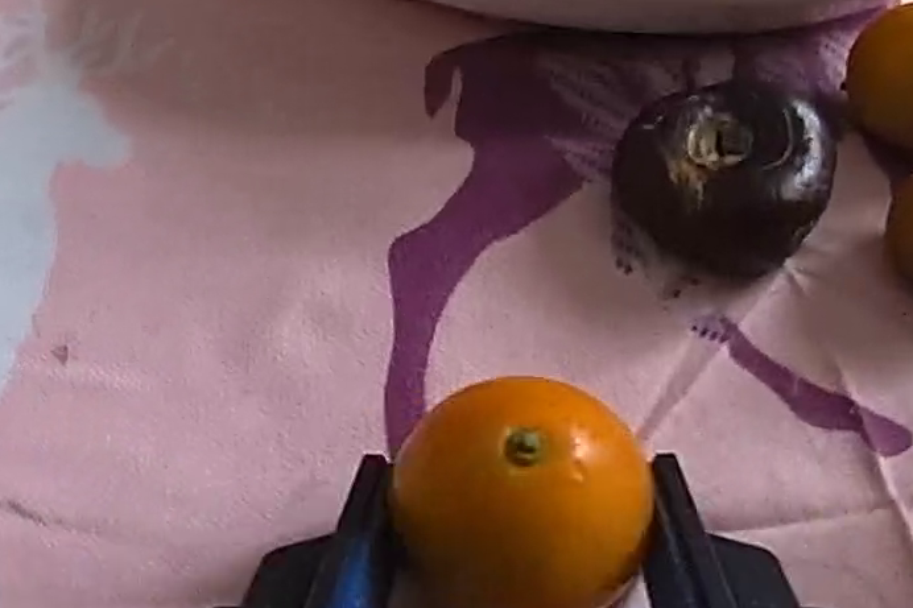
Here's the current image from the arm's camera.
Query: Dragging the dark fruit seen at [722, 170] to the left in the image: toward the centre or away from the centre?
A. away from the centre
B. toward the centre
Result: B. toward the centre
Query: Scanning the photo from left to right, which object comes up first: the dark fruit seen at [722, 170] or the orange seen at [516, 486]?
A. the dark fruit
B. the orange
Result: B. the orange
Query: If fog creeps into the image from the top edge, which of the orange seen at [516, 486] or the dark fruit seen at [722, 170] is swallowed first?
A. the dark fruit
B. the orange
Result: A. the dark fruit
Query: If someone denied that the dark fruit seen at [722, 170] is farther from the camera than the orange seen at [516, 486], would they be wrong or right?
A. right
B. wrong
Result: B. wrong
